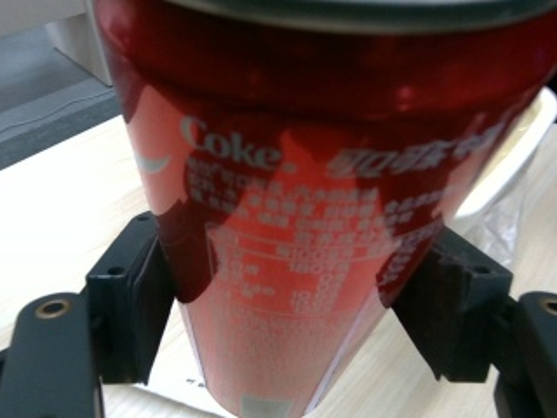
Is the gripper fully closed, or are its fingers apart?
The gripper is open, with its fingers apart on either side of the red object.
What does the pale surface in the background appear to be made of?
It appears to be made of light-coloured wood or a wood-effect laminate.
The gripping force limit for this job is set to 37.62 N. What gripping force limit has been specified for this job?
37.62 N
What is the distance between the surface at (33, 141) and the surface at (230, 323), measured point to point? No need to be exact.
1613 mm
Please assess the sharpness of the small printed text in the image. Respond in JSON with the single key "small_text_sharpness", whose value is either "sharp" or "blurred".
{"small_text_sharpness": "blurred"}
